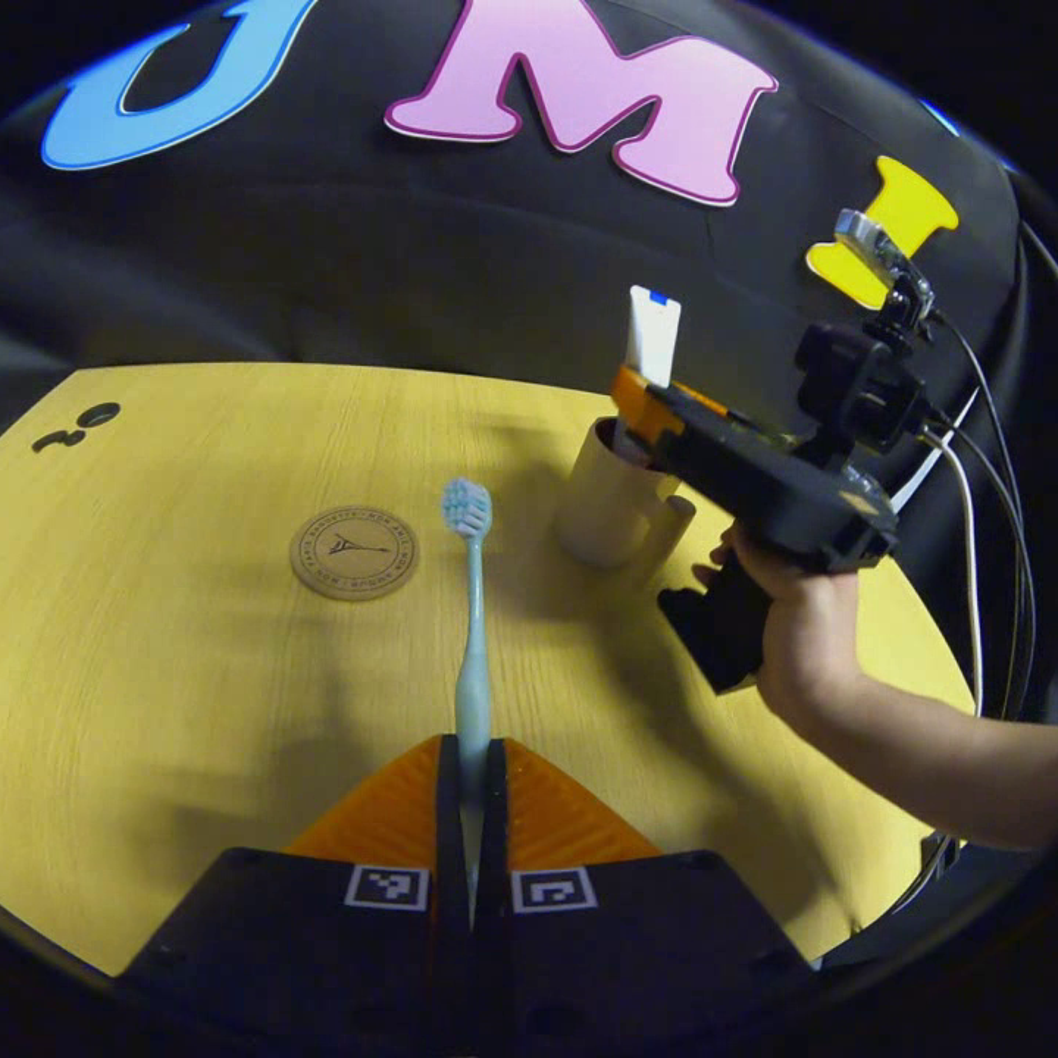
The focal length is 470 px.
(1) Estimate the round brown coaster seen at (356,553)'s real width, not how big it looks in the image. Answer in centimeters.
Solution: 8.6 centimeters
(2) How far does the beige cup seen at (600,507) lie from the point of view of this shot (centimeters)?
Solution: 31.8 centimeters
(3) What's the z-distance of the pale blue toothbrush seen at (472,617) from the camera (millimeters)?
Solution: 156 millimeters
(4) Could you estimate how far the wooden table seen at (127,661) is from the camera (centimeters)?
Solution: 20.7 centimeters
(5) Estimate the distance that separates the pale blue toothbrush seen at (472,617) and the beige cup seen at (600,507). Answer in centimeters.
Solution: 19.1 centimeters
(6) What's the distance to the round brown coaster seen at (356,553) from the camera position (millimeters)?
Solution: 310 millimeters
